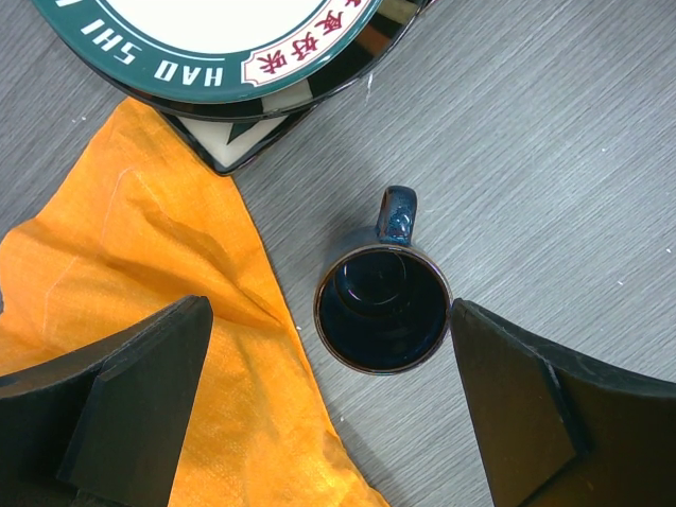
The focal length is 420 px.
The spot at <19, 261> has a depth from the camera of 24.4 centimeters.
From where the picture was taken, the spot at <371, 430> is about 28.9 centimeters away.
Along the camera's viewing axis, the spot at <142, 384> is 9.6 centimeters out.
